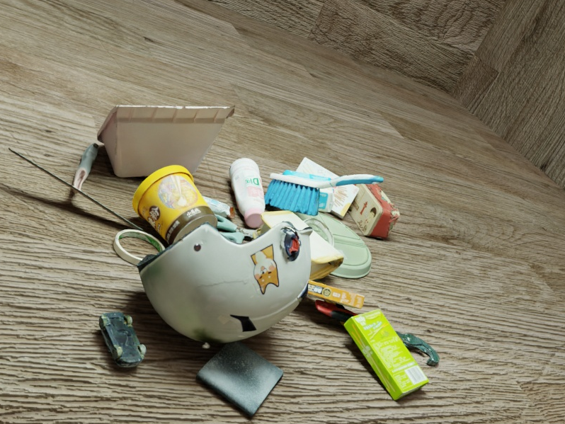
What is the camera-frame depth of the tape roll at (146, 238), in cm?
108.3
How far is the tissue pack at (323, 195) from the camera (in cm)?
151.0
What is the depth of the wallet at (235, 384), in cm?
93.8
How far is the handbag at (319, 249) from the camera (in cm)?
129.1
